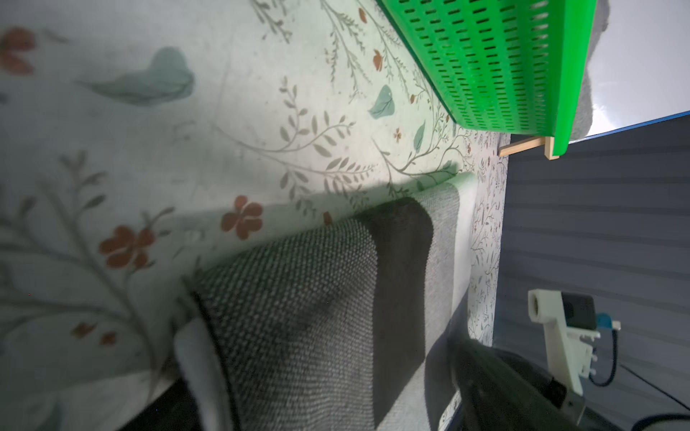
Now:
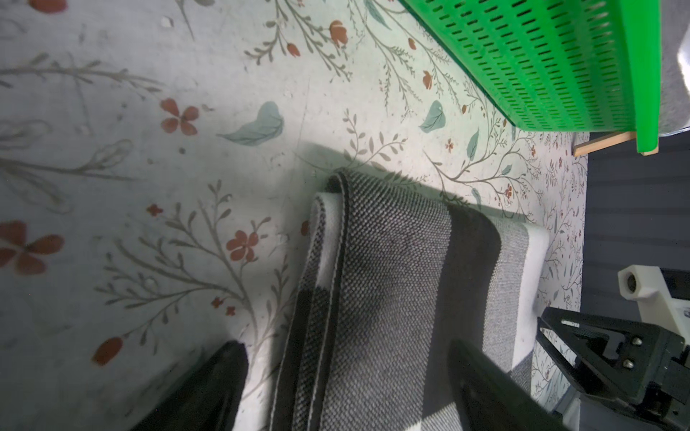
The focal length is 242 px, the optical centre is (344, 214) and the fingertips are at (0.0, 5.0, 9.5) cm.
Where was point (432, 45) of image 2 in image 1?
[384, 23]
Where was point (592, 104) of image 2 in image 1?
[522, 107]
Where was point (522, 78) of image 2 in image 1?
[467, 73]
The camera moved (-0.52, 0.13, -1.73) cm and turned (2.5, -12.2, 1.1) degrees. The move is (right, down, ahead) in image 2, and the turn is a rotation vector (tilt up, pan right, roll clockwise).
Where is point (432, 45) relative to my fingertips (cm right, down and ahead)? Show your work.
In image 1: (384, 23)
Lens distortion: small
Corrected for the turn = (384, 23) rotated by (-2.5, 12.2, -1.1) degrees = (434, 28)
Shift in y = 28 - 45 = -17 px
Pixels from centre = 28 - 214 = -186 px
Depth = (focal length * move down - pixels from centre * move ahead) / shift = (242 * 0.13 - (-186) * (-1.73)) / (-17) = (31.46 - 321.78) / (-17) = -290.32 / (-17) = 17.1 cm
Right of the camera ≈ 6.2 cm
Down from the camera ≈ -11.2 cm
Offset = (right, down, depth) - fingertips = (6.2, -11.2, 17.1) - (0.0, 5.0, 9.5) = (6.2, -16.2, 7.6) cm
Between the fingers? no
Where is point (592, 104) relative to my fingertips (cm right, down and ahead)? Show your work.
In image 1: (522, 107)
Lens distortion: small
Corrected for the turn = (522, 107) rotated by (-2.5, 12.2, -1.1) degrees = (610, 94)
Shift in x = 610 - 592 = 18 px
Pixels from centre = 610 - 344 = 266 px
Depth = (focal length * move right - pixels from centre * move ahead) / shift = (242 * (-0.52) - 266 * (-1.73)) / 18 = (-125.84 - (-460.18)) / 18 = 334.34 / 18 = 18.6 cm
Right of the camera ≈ 19.1 cm
Down from the camera ≈ -7.9 cm
Offset = (right, down, depth) - fingertips = (19.1, -7.9, 18.6) - (0.0, 5.0, 9.5) = (19.1, -12.9, 9.1) cm
Between the fingers? no
